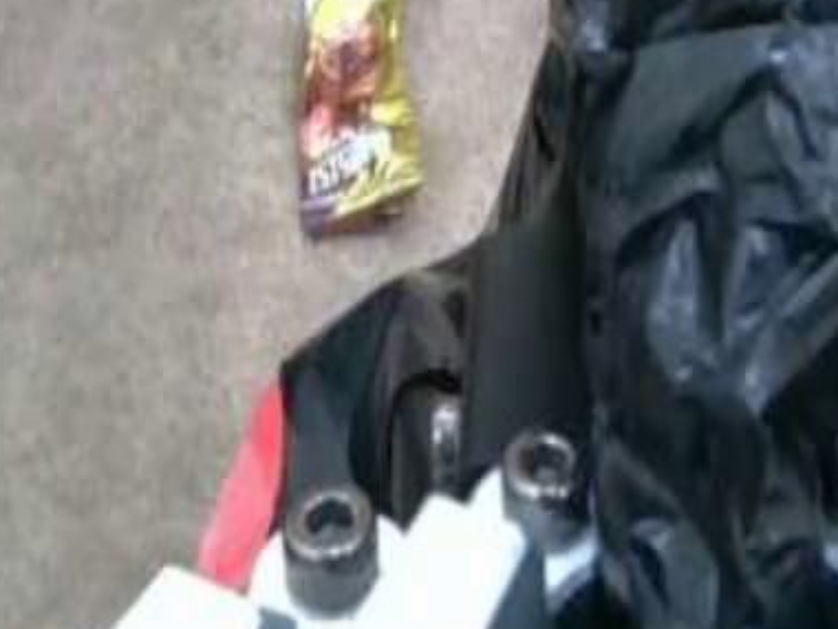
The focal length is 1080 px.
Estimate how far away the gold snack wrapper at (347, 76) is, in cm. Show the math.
Actual span ≈ 6.4 cm
Edges: (304, 77), (405, 75)
Span in pixels = √((405 - 304)² + (77 - 75)²) = 101 px
Distance from the camera = focal length × actual span / span in pixels = 1080 × 6.4 / 101 = 68.4 cm
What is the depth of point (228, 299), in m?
0.595
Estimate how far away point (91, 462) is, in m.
0.527
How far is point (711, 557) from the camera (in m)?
0.093
